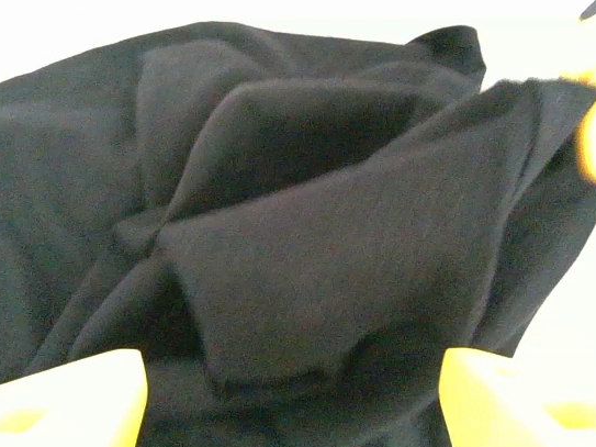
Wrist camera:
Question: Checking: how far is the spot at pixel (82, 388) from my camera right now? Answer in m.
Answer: 0.07 metres

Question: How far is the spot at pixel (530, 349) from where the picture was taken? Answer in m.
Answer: 0.30 metres

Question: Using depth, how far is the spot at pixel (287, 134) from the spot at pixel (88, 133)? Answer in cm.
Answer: 11 centimetres

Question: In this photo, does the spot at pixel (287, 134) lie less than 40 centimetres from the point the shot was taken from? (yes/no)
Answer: yes

